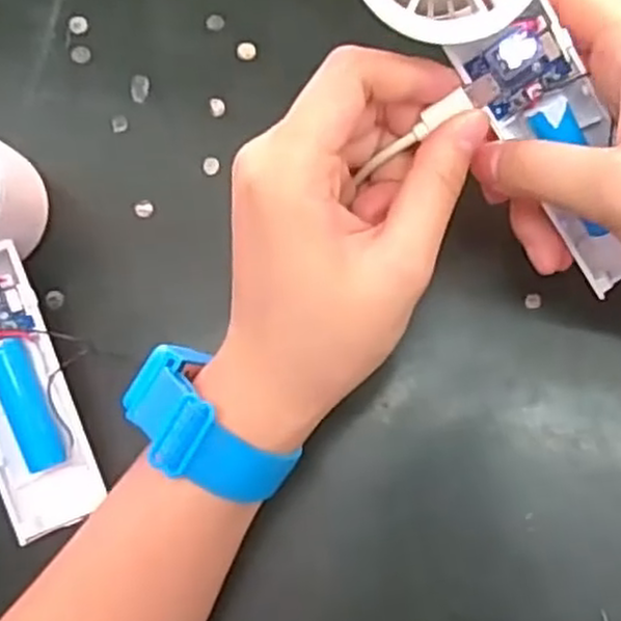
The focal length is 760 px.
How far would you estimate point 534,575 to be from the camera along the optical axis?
28.4cm

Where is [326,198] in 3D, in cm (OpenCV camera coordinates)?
(0.5, -3.2, 21.7)

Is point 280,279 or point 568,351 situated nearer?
point 280,279

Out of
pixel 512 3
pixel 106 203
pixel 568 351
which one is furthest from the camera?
pixel 106 203

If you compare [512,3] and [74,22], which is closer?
[512,3]

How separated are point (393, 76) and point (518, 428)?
0.149 meters

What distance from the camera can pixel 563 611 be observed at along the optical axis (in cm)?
28.1

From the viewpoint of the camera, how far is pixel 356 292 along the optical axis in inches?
8.76

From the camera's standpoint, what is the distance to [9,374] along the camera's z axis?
0.966ft

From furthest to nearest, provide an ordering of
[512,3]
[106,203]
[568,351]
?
1. [106,203]
2. [568,351]
3. [512,3]

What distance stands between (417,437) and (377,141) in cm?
12.2

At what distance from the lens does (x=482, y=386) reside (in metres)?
0.300

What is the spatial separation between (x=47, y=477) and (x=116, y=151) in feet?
0.443

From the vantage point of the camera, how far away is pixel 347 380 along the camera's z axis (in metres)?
0.236

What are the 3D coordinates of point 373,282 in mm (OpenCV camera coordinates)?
(19, -8, 222)

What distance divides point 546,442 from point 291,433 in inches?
4.38

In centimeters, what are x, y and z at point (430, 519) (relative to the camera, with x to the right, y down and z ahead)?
(4.8, 8.3, 29.8)

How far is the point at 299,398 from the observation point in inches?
9.32

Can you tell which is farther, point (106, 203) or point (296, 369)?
point (106, 203)

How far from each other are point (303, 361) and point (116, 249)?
12.8 cm

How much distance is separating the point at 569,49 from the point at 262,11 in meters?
0.158

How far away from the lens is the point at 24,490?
0.302 m

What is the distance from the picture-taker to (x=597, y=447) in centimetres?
29.0
